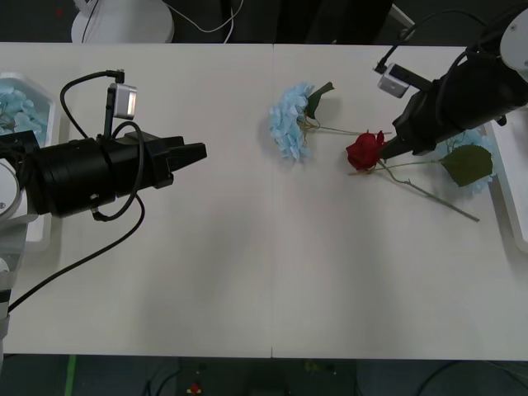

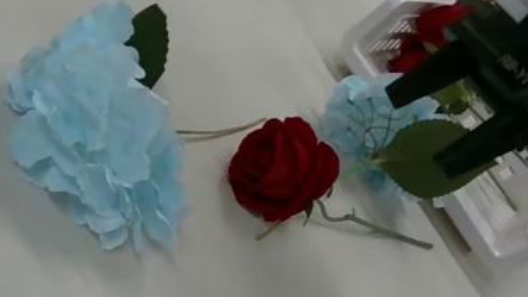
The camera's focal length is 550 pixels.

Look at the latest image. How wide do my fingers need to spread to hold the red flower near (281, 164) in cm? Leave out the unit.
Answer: 8.6
